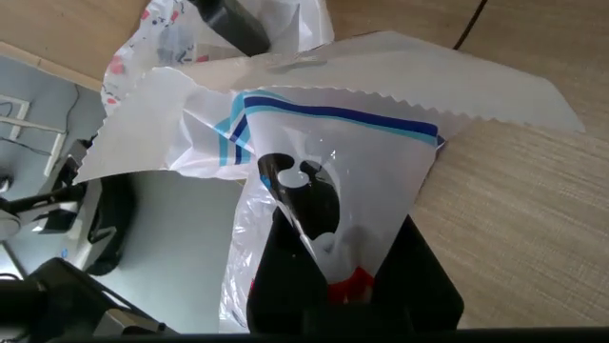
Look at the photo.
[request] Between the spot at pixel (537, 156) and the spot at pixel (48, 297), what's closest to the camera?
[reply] spot at pixel (537, 156)
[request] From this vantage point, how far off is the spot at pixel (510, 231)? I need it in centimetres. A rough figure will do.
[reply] 28
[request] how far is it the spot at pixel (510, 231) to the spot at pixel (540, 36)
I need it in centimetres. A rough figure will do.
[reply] 19
